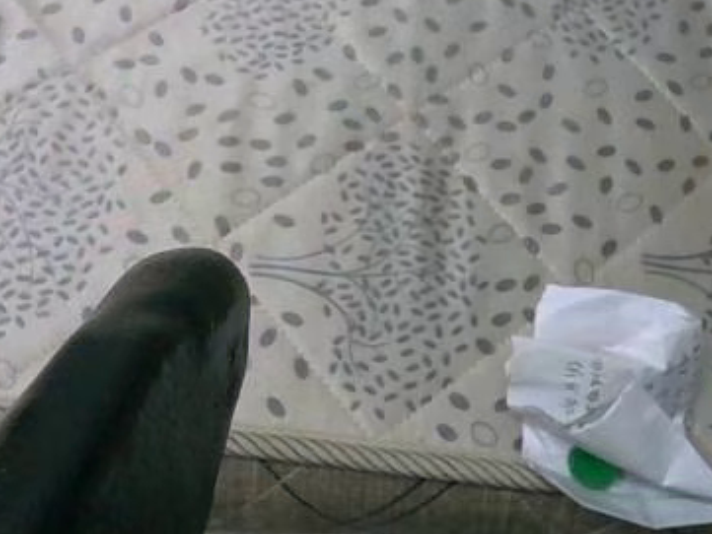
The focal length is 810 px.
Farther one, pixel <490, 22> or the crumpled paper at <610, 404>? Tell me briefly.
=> Pixel <490, 22> lies farther out.
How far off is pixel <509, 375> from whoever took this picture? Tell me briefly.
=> About 11.9 inches from the camera.
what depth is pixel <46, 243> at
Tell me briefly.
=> Pixel <46, 243> sits about 13.1 inches away.
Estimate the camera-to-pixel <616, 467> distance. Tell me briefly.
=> 11.1 inches from the camera.
